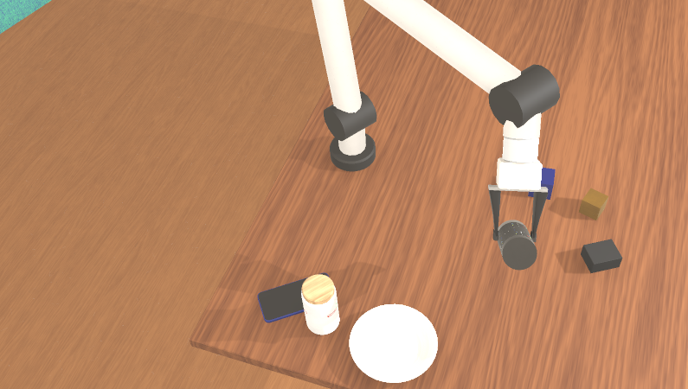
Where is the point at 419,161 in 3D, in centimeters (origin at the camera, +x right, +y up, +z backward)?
(17.9, 7.9, -175.7)

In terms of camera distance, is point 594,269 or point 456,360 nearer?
point 456,360

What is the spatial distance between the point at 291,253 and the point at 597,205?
668mm

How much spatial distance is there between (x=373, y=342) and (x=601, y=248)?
512 mm

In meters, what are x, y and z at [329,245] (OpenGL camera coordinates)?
(-0.032, -0.112, -1.611)

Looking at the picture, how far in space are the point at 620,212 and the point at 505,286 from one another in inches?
13.06

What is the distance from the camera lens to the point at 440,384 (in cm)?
138.6

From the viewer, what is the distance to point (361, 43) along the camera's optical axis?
2.059m

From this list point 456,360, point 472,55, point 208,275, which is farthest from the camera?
point 208,275

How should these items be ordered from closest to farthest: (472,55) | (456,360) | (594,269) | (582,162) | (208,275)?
(472,55) < (456,360) < (594,269) < (582,162) < (208,275)

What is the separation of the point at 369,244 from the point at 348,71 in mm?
376

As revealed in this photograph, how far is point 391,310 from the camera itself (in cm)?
147.5

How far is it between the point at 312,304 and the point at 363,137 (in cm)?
48.2

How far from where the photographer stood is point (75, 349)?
247.3 centimetres

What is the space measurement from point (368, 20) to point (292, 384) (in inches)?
45.30

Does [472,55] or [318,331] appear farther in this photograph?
[318,331]

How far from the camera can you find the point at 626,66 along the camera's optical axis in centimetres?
193.1

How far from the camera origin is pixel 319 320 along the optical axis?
4.660 feet

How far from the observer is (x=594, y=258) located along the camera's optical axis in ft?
4.942

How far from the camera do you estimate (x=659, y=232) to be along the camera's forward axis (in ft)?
5.187

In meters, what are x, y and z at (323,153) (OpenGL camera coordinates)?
(-0.050, 0.100, -1.793)

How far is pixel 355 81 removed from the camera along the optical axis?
159.9cm
